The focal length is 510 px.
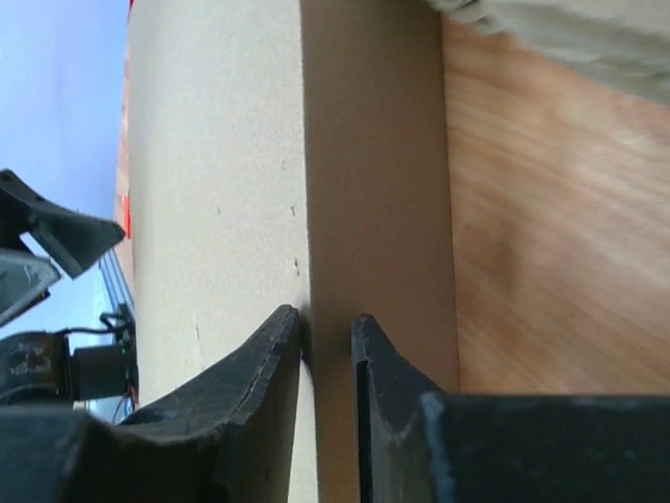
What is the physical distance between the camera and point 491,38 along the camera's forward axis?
164mm

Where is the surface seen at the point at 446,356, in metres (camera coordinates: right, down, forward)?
(0.038, 0.036, 0.174)

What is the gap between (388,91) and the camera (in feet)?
0.533

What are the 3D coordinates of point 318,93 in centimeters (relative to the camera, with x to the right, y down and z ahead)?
(-0.5, -4.5, 14.6)

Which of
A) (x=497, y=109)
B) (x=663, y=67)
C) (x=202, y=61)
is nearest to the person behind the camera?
(x=663, y=67)

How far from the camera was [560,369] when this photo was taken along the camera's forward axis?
14.4 centimetres

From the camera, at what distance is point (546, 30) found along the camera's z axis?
0.355 ft

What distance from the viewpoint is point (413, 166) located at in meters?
0.169

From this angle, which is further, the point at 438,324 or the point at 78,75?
the point at 78,75

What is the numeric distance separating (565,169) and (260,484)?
11.3 centimetres

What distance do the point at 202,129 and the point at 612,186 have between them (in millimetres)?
158

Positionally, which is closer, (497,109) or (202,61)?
(497,109)

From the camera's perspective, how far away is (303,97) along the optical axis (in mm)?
144

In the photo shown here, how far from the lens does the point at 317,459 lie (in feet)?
0.459

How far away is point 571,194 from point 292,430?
0.100 meters

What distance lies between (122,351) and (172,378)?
1.237ft

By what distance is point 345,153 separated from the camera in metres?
0.152

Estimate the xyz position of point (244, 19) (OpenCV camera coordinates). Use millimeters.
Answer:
(-31, -80, 178)

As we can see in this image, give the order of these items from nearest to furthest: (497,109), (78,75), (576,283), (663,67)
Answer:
(663,67), (576,283), (497,109), (78,75)

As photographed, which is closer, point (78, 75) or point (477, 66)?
point (477, 66)

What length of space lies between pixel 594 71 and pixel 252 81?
0.346 ft

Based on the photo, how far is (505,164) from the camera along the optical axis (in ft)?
0.523

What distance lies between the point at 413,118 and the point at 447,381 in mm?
90
